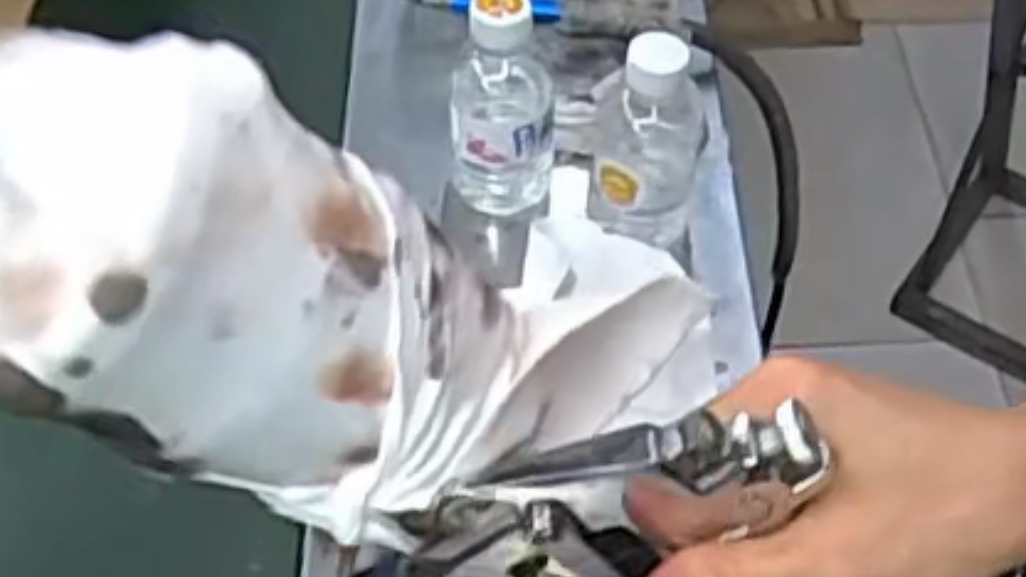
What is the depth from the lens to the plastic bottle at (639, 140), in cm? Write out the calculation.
Edges: (666, 31), (629, 236)
Physical span across the view ≈ 11.5 cm
Apparent span = √((666 - 629)² + (236 - 31)²) = 208 px
Focal length ≈ 1380 px
Distance from the camera = focal length · physical span / apparent span = 1380 · 11.5 / 208 = 76.3 cm
